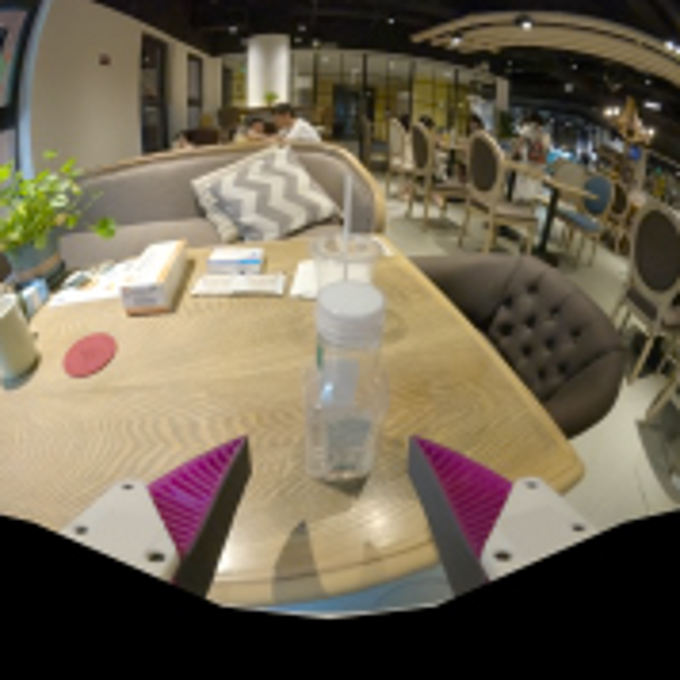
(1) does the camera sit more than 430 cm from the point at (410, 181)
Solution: No.
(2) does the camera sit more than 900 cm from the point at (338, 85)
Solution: No.
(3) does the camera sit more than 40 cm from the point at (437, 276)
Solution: Yes.
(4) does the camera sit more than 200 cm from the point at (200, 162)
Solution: No.
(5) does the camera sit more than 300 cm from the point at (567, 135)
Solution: Yes.
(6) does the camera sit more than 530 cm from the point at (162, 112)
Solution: No.
